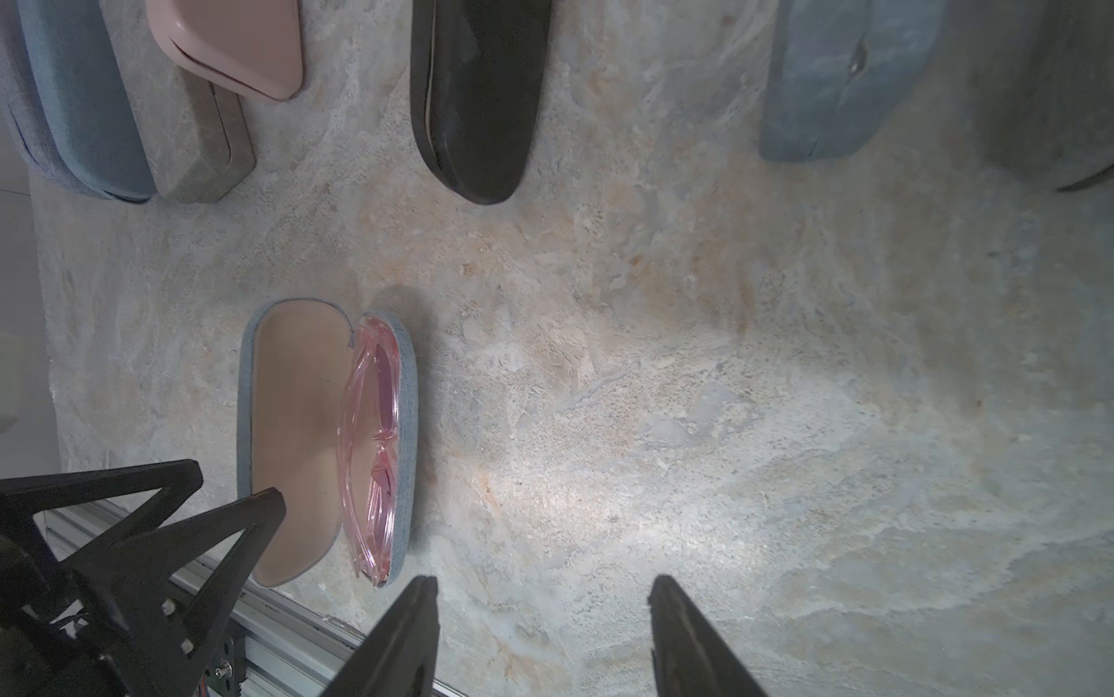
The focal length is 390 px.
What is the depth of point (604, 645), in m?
0.216
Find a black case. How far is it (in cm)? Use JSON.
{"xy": [477, 42], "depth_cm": 16.2}
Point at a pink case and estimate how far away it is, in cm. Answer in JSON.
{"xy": [234, 42], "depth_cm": 23.0}
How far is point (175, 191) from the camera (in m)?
0.285
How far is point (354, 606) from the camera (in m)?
0.297
